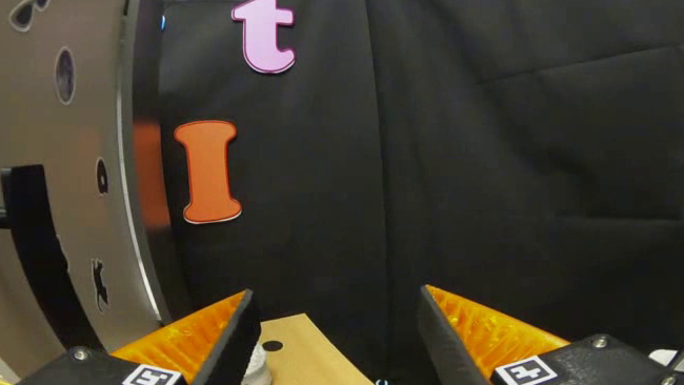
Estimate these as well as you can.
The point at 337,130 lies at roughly 117.4 centimetres from the camera.
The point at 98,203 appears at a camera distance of 29.9 centimetres.
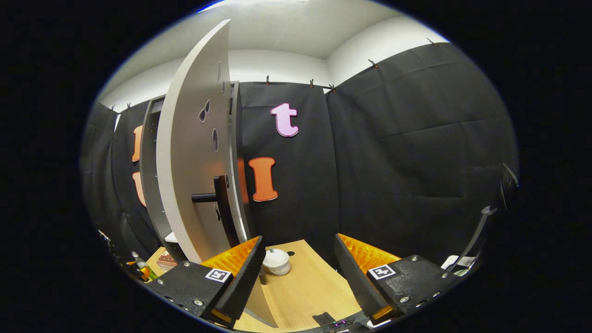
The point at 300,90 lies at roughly 117.9 centimetres from the camera.
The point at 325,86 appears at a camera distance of 126.6 centimetres.
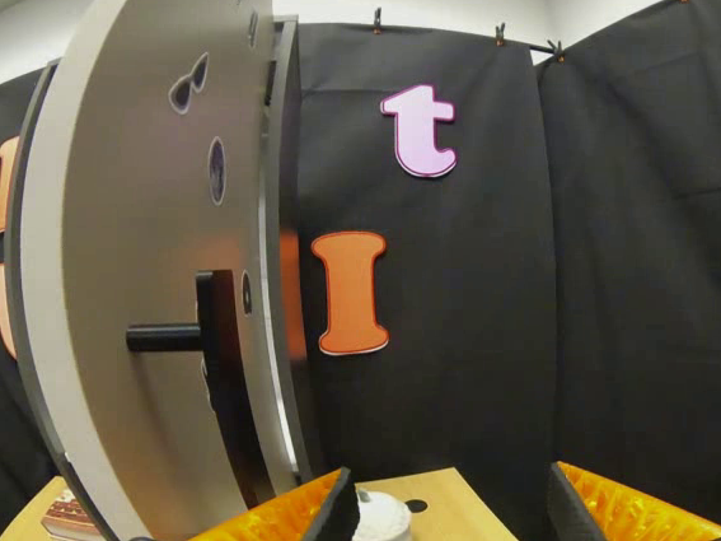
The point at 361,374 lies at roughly 108.7 centimetres from the camera.
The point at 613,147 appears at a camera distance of 88.2 centimetres.
